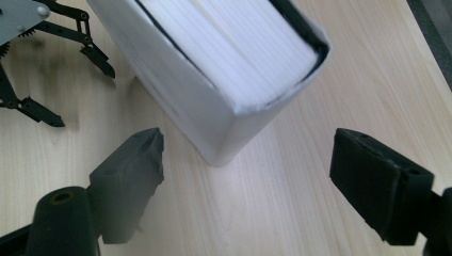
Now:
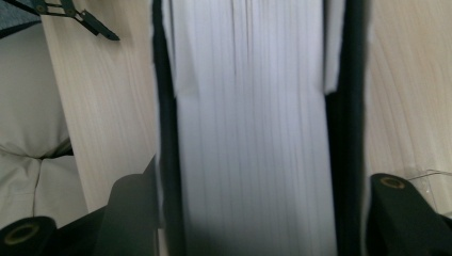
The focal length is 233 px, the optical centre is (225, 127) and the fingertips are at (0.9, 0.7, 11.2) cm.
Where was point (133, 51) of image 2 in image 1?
[77, 133]
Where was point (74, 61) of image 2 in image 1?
[9, 143]
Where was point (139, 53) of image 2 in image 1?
[82, 134]
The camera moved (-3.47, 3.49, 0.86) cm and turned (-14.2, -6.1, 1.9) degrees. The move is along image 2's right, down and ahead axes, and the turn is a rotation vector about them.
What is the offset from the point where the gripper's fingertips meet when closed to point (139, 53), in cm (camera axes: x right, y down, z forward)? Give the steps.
Same point in image 1: (82, 134)
Lens distortion: small
Corrected for the turn = (82, 134) rotated by (14.2, 6.1, -1.9) degrees = (111, 81)
Disparity in x = 111 - 139 = -28 px
Pixels from centre = 111 - 225 = -114 px
Depth = (focal length * move right - pixels from centre * move ahead) / disparity = (233 * (-3.47) - (-114) * 0.86) / (-28) = (-808.51 - (-98.04)) / (-28) = -710.47 / (-28) = 25.4 cm
Right of the camera = (x - centre x) * depth / focal length = (139 - 225) * 25.4 / 233 = -9.4 cm
Down from the camera = (y - centre y) * depth / focal length = (53 - 127) * 25.4 / 233 = -8.1 cm
From the fingertips = (right, down, depth) - fingertips = (-9.4, -8.1, 25.4) - (0.9, 0.7, 11.2) = (-10.3, -8.8, 14.2) cm
Would closing now pinch that exact spot? no
